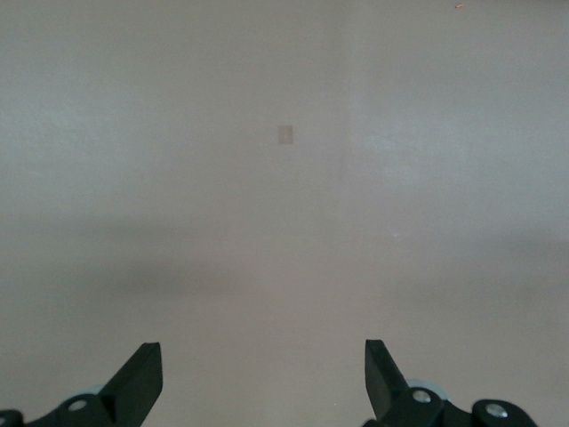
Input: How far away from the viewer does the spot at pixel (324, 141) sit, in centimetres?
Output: Close to 55.3 centimetres.
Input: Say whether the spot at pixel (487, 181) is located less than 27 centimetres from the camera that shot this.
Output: No.
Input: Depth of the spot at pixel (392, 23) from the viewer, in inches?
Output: 21.1 inches.
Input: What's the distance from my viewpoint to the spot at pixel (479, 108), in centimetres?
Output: Depth: 55.8 centimetres.
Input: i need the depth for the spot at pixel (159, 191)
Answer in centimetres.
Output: That's 55.0 centimetres.
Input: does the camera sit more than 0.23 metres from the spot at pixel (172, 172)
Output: Yes.
